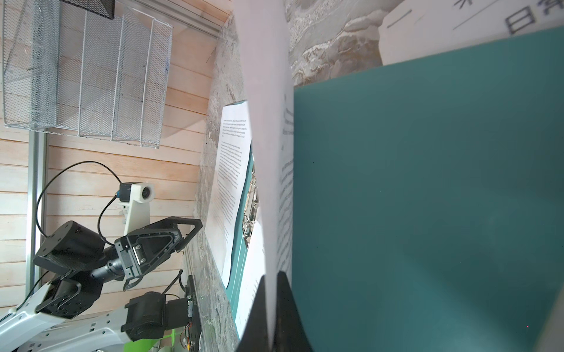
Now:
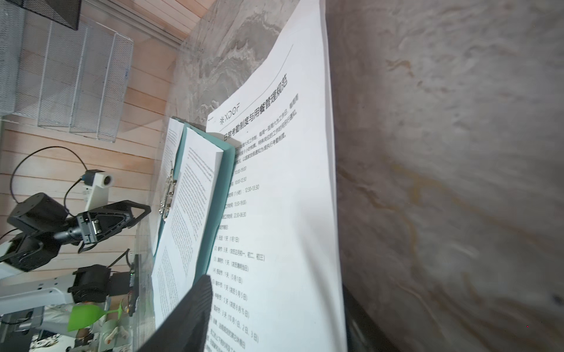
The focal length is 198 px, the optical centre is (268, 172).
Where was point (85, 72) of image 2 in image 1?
[124, 73]
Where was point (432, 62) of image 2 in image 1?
out of view
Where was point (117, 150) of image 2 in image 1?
[160, 159]
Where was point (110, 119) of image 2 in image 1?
[152, 124]
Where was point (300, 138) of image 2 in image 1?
out of view
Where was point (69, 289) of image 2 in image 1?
[122, 328]
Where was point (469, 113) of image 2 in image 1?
out of view
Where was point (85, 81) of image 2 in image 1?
[124, 82]
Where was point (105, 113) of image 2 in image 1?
[147, 117]
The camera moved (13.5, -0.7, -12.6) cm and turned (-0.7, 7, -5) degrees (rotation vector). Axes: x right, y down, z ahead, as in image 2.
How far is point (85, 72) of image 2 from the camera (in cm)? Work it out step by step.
Match in image 1: (124, 73)
Lens distortion: small, but non-square pixels can throw off triangulation
Estimated depth ≈ 62.1 cm
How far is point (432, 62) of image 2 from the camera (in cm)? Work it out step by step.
Match in image 1: out of view, so can't triangulate
Estimated depth ≈ 7.7 cm
